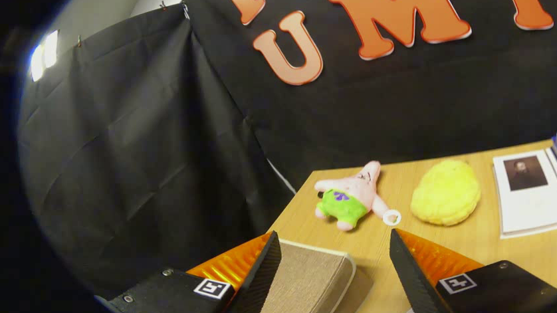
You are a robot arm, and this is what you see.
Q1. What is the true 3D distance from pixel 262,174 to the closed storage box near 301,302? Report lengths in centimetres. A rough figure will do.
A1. 91

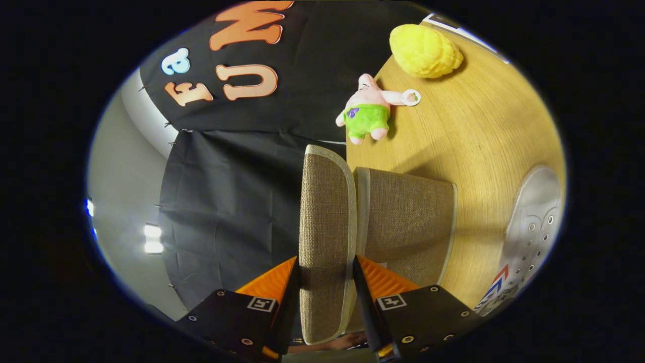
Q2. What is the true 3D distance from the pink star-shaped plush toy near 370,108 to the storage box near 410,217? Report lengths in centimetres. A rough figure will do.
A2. 31

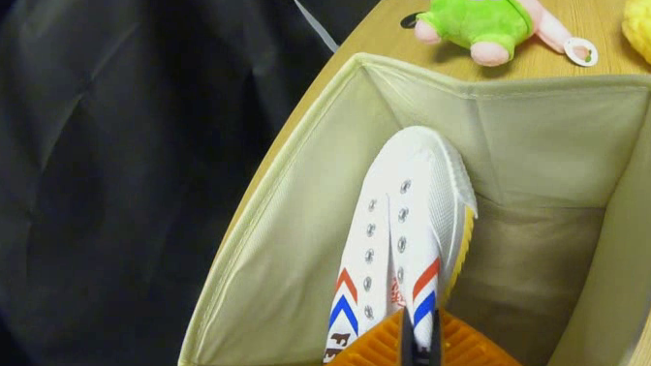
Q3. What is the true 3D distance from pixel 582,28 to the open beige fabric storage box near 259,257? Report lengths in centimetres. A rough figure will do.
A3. 49

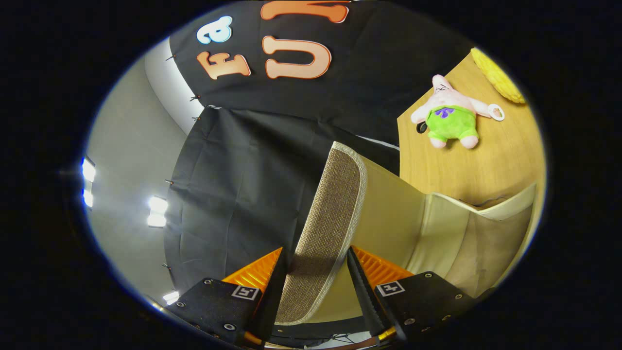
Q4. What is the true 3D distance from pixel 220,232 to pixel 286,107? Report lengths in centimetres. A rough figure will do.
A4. 95

